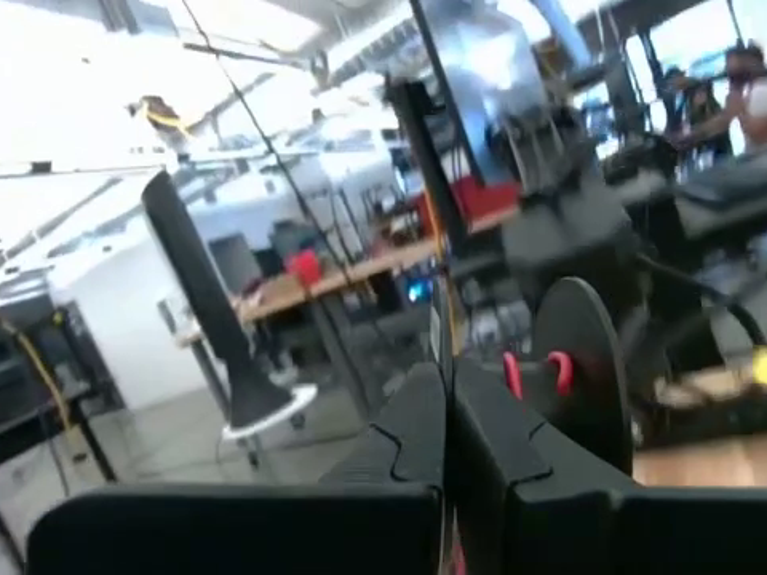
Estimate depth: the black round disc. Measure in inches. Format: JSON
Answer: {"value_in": 8}
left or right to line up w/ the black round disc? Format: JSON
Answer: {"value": "right"}
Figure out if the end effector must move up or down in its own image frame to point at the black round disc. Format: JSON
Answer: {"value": "down"}
